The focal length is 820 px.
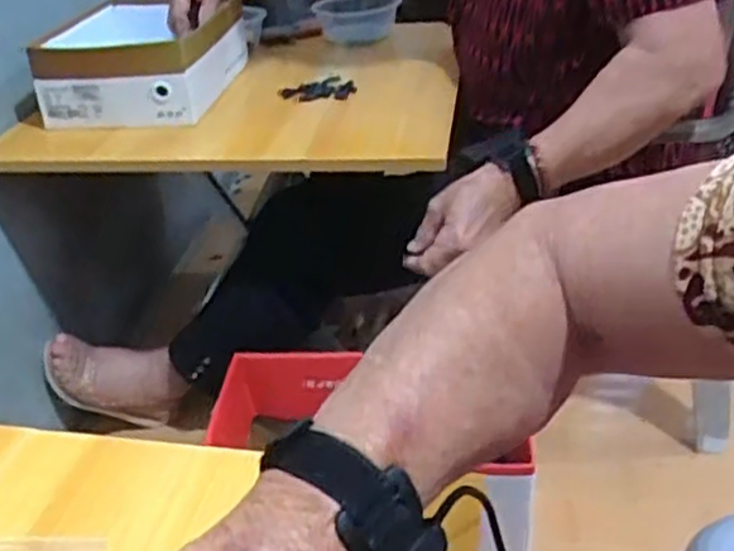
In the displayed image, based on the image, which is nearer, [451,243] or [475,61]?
[451,243]

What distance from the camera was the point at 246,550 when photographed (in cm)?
28.3

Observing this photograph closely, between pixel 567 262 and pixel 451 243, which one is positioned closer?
pixel 567 262

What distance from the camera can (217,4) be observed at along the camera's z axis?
1.175m

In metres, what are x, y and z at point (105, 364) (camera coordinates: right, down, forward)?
(-0.393, 0.134, 1.201)

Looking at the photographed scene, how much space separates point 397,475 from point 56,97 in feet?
2.937

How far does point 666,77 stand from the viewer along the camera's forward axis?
84.2 cm

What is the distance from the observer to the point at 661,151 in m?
0.939

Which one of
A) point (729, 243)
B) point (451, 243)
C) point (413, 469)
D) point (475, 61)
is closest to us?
point (729, 243)

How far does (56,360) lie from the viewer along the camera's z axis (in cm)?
118.1

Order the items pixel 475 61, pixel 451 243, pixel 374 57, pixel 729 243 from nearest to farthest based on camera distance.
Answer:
pixel 729 243
pixel 451 243
pixel 475 61
pixel 374 57

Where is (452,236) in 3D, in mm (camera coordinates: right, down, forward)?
(86, -39, 841)

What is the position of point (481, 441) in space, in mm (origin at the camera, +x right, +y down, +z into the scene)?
(44, 65, 324)

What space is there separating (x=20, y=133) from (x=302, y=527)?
0.937 metres

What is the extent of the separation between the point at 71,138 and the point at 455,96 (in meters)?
0.534

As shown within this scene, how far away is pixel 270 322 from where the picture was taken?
1170 mm

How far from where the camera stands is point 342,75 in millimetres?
1167

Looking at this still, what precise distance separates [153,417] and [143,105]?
1.636 feet

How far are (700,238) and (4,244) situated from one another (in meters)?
0.972

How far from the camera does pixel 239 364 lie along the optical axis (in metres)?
1.093

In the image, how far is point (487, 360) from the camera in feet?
1.060

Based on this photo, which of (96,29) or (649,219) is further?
(96,29)

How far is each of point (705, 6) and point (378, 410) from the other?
2.189 ft
